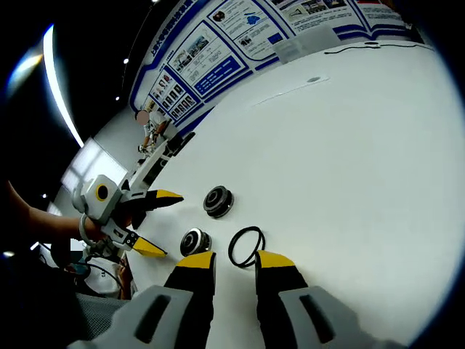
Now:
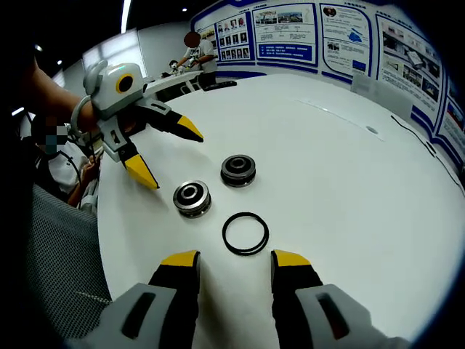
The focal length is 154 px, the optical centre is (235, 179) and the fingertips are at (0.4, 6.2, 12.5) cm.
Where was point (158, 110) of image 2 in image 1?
[138, 197]
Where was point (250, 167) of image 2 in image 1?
[222, 193]
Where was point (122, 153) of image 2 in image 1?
[128, 242]
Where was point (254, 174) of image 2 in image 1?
[231, 196]
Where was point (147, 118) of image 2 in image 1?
[138, 207]
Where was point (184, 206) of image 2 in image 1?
[189, 252]
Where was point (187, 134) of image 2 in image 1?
[169, 200]
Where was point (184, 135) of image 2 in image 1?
[168, 203]
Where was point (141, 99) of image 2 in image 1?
[122, 196]
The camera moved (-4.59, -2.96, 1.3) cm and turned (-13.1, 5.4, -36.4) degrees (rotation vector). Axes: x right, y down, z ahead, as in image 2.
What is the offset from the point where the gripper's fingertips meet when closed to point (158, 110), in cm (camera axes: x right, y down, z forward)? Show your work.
Same point in image 1: (138, 197)
Lens distortion: too large to triangulate
Depth ≈ 19.0 cm
Right of the camera ≈ -11.4 cm
Down from the camera ≈ -10.2 cm
From the fingertips = (right, down, depth) - fingertips = (-11.4, -10.2, 19.0) - (0.4, 6.2, 12.5) = (-11.8, -16.4, 6.5) cm
Between the fingers? no
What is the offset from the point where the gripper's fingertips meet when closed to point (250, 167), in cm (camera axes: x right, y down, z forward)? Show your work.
Same point in image 1: (222, 193)
Lens distortion: small
With the camera's turn undone = (222, 193) rotated by (13.1, -5.4, 36.4) degrees = (213, 145)
Parallax in x = 213 - 250 = -37 px
Pixels from centre = 213 - 235 = -22 px
Depth = (focal length · move right - pixels from centre · move ahead) / parallax = (154 · (-4.59) - (-22) · 1.3) / (-37) = (-706.86 - (-28.6)) / (-37) = -678.26 / (-37) = 18.3 cm
Right of the camera = (x - centre x) · depth / focal length = (250 - 235) · 18.3 / 154 = 1.8 cm
Down from the camera = (y - centre y) · depth / focal length = (167 - 179) · 18.3 / 154 = -1.4 cm
From the fingertips = (right, down, depth) - fingertips = (1.8, -1.4, 18.3) - (0.4, 6.2, 12.5) = (1.4, -7.6, 5.8) cm
Between the fingers? no
